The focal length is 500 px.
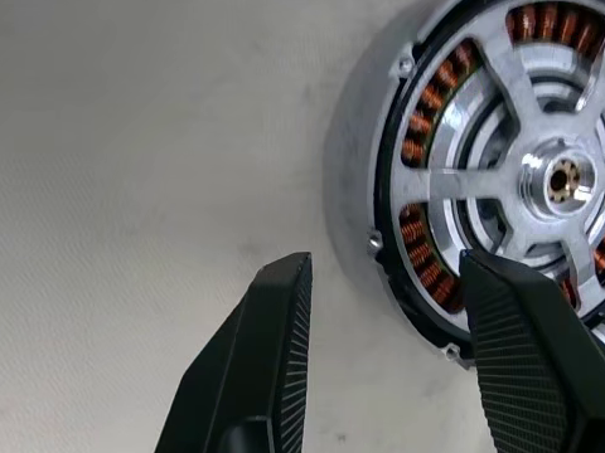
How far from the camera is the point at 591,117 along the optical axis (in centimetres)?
11.9

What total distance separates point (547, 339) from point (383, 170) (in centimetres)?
5.9

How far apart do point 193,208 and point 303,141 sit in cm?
2.9

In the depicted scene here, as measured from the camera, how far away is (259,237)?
4.66 inches

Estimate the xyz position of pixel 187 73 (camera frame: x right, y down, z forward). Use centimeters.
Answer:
(-2.4, -3.2, 10.5)

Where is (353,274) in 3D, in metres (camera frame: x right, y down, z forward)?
(0.013, 0.012, 0.128)

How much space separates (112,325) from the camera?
112 mm

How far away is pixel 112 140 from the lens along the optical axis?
103 mm

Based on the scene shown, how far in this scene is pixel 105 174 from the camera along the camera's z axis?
10.4cm

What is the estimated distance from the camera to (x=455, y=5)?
115 millimetres

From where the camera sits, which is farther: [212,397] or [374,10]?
[374,10]

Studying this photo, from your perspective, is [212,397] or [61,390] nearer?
[212,397]

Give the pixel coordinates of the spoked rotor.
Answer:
(538, 181)

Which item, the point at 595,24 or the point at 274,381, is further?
the point at 595,24

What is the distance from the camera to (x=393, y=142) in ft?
0.365

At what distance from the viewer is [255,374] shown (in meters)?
0.064

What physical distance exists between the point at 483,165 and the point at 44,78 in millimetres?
97

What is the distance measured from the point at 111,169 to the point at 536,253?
0.107 meters
